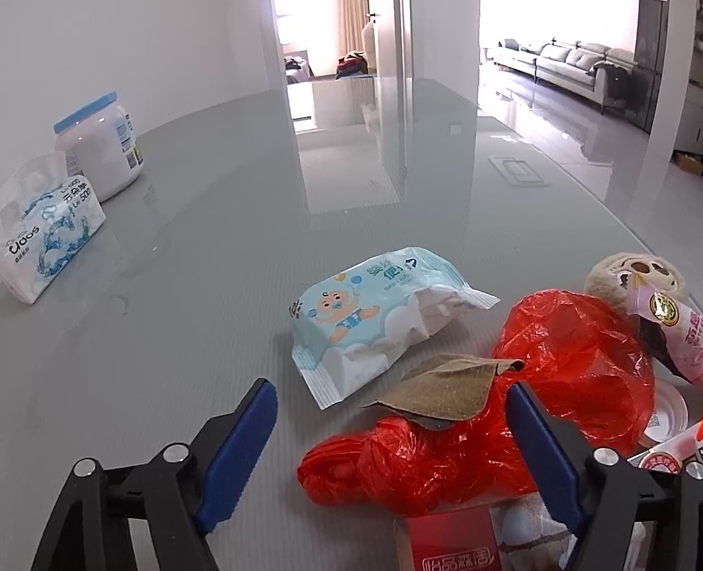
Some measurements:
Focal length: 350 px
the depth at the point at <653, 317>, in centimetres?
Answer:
11.7
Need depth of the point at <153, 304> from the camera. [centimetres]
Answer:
24.8
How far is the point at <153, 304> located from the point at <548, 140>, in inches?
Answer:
117.1
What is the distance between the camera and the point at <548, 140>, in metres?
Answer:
2.343
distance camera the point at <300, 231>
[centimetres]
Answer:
29.1
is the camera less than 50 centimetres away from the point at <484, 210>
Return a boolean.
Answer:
True
